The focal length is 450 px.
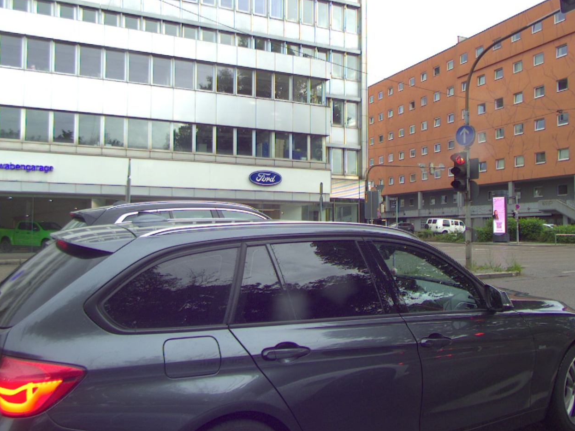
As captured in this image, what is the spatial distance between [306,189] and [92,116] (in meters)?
13.3

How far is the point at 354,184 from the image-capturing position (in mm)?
34055

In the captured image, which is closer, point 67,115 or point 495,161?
point 67,115

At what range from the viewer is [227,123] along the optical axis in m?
26.5

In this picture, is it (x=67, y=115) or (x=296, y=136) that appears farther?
(x=296, y=136)

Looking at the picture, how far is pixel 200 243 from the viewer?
2085 mm

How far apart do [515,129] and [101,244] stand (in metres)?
67.3

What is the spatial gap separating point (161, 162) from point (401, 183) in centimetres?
6167

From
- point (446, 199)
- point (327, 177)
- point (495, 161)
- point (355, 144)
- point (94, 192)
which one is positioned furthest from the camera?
point (446, 199)

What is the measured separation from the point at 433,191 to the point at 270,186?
185 ft

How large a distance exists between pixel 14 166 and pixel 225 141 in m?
15.1

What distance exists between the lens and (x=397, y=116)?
3192 inches

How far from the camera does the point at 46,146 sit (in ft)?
72.0

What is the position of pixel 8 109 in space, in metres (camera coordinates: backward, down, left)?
(-23.90, -5.64, 15.38)

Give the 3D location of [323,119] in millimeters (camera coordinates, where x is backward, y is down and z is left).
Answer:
(-29062, -5876, -2210)

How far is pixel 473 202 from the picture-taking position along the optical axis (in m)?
66.4

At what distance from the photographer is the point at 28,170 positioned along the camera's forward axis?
21.5 m

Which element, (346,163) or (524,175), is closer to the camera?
(346,163)

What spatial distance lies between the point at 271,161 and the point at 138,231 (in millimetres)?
25599

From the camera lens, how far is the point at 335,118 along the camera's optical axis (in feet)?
121

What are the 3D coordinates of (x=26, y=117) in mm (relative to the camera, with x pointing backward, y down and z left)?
(-23449, -5084, 14075)

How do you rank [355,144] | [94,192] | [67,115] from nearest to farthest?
[94,192]
[67,115]
[355,144]

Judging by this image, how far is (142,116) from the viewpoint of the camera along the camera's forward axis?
26.1 metres
